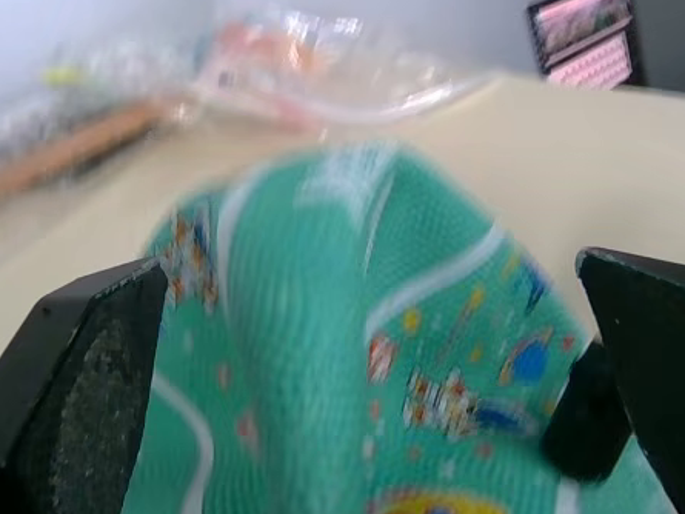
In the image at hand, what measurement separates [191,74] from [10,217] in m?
0.202

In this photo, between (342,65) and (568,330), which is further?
(342,65)

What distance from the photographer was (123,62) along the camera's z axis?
0.544 m

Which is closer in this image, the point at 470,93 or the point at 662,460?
the point at 662,460

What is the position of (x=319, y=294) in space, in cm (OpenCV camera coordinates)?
(-0.3, 0.5, 8.5)

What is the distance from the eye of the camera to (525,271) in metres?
0.161

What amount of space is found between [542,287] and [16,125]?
0.481 m

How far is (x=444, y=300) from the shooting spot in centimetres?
15.0

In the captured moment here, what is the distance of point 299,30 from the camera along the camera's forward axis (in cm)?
59.9

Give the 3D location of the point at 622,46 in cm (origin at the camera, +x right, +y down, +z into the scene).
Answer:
(45.2, -33.9, 96.7)

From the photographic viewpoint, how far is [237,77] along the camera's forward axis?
522mm

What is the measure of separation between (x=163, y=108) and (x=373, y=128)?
172mm

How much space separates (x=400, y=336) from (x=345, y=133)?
0.370 meters

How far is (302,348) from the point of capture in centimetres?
7.9

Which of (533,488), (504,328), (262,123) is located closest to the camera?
(533,488)

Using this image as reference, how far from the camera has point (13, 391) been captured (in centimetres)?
6.1

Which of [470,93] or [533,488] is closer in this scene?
[533,488]

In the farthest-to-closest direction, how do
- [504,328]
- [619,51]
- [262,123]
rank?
[619,51] > [262,123] > [504,328]

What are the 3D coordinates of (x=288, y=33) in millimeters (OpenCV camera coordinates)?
(-54, -225, 595)

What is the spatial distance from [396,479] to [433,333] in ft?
0.120

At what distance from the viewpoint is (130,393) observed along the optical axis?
8.2 cm

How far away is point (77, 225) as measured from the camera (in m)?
0.403

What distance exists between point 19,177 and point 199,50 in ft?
0.735
